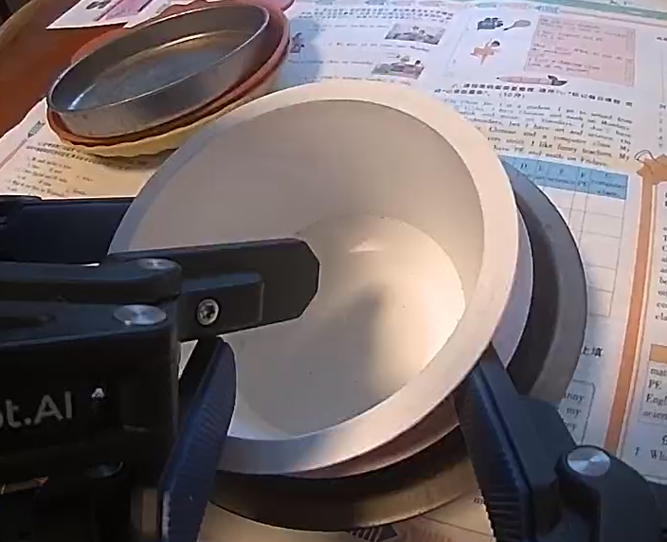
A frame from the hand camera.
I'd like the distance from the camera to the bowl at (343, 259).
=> around 7.0 inches
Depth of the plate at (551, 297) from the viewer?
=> around 6.0 inches
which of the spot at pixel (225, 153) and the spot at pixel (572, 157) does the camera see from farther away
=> the spot at pixel (572, 157)
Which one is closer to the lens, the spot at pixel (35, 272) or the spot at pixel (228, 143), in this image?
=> the spot at pixel (35, 272)
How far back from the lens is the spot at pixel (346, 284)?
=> around 6.8 inches
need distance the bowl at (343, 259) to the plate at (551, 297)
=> around 2.5 inches
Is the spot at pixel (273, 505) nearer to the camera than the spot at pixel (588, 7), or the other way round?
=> the spot at pixel (273, 505)
